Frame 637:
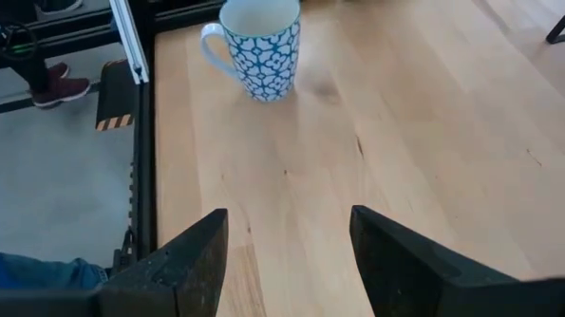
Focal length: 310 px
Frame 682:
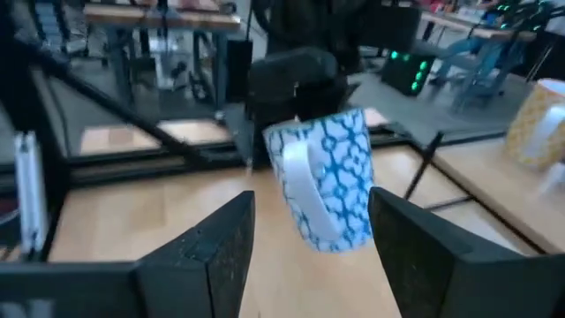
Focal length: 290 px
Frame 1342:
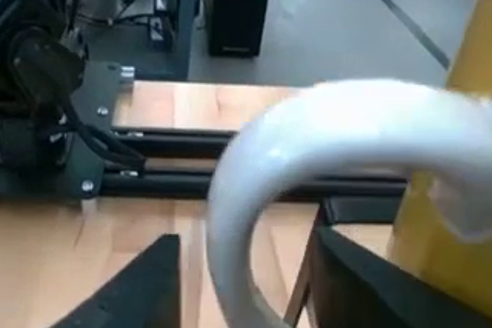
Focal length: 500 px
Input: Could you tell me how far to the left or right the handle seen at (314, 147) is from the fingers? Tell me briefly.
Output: 0.7 cm right to line up with the handle seen at (314, 147).
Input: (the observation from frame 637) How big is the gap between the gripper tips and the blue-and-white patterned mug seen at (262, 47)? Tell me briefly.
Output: My estimate: 23.9 cm.
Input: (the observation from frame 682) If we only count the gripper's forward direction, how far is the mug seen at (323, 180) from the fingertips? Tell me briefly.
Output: 7.9 cm.
